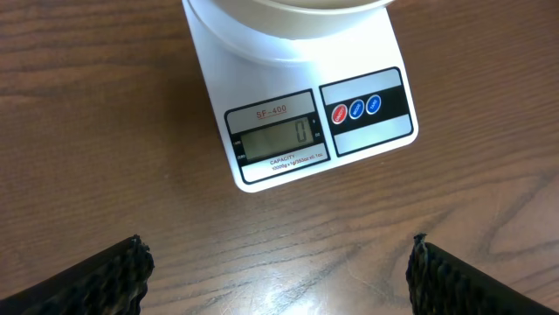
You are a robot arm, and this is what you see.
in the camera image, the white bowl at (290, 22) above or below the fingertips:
above
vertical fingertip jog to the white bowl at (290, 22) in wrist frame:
up by 71 millimeters
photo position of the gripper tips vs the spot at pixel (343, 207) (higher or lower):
lower
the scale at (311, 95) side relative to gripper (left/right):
right
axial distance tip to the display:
125 millimeters
